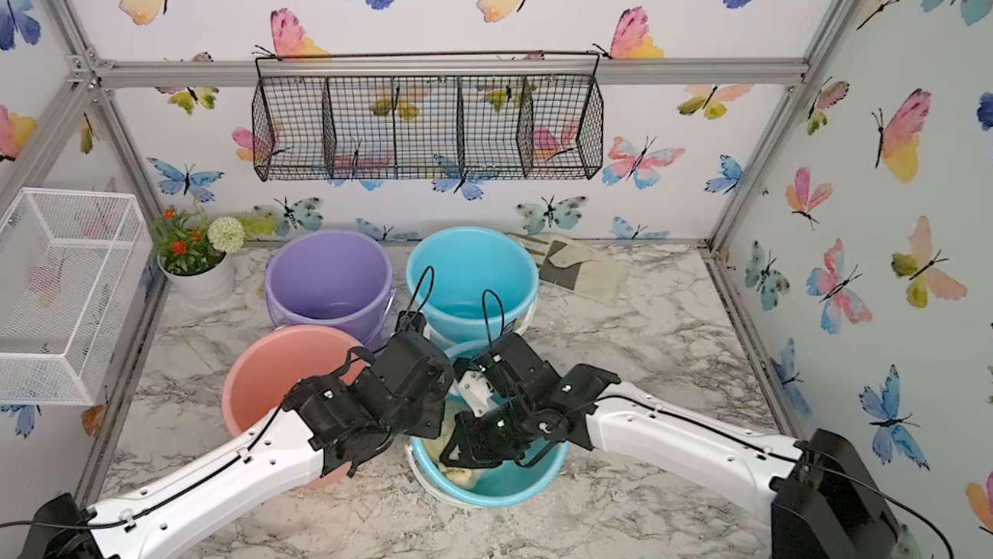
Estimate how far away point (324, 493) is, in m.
0.897
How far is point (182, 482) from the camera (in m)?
0.455
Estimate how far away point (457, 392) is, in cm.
78.5
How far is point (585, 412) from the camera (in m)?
0.581
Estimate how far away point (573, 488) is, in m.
0.902
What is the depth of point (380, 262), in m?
0.967
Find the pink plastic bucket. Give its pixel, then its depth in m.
(254, 371), 0.837 m
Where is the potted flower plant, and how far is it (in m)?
(196, 258), 1.021 m
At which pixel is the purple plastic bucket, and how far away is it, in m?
(336, 274), 0.952 m
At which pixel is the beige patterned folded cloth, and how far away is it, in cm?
(567, 264), 119.8 cm
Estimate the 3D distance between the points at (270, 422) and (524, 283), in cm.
54.0
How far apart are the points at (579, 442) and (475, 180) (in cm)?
67.5
